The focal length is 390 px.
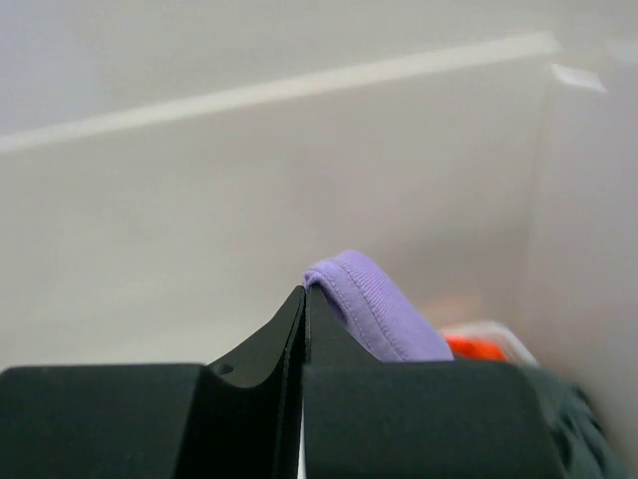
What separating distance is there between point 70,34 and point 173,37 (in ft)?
0.332

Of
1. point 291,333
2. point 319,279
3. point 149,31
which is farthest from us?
point 149,31

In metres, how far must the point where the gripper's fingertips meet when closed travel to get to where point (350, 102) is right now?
0.360

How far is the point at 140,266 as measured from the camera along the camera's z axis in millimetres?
532

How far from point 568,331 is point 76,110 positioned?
0.693 meters

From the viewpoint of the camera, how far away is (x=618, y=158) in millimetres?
404

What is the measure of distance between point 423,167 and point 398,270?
0.176 metres

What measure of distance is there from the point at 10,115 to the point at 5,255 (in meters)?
0.183

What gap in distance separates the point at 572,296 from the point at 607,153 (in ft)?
0.684

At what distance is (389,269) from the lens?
2.021 feet

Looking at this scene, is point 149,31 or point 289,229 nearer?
point 149,31

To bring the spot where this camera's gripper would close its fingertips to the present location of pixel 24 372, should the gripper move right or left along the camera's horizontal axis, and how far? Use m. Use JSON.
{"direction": "left", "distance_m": 0.021}

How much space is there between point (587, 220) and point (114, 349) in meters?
0.687

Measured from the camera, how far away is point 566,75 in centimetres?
44.3

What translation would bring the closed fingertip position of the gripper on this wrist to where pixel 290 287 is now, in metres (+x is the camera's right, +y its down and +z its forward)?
(-0.041, 0.049, 0.450)

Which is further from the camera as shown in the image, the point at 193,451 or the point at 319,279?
the point at 319,279

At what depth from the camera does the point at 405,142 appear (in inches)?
19.61

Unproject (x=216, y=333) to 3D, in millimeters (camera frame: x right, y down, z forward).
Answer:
(-166, 145, 625)

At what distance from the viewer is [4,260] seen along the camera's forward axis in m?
0.495

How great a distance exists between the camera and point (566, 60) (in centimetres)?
44.0

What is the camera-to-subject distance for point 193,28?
405 millimetres

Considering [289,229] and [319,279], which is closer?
[319,279]

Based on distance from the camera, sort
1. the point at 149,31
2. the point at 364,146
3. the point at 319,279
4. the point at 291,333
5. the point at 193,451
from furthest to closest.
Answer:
the point at 364,146 > the point at 149,31 > the point at 319,279 > the point at 291,333 > the point at 193,451

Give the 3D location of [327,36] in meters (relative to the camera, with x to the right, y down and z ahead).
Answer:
(0.007, -0.225, 0.425)

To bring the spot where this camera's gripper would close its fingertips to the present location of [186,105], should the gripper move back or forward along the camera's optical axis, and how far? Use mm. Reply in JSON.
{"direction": "forward", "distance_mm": 284}

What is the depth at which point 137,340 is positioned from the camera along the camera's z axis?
0.605 m

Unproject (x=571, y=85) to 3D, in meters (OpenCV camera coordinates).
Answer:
(0.285, -0.179, 0.440)
